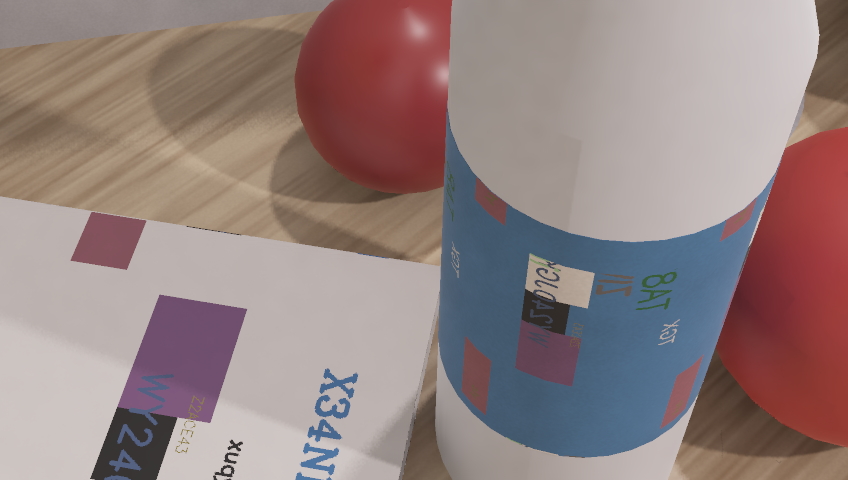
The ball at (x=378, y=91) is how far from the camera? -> 32.6 cm, roughly.
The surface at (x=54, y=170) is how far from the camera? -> 37.3 cm, roughly.
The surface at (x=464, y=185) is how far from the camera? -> 23.0 cm, roughly.
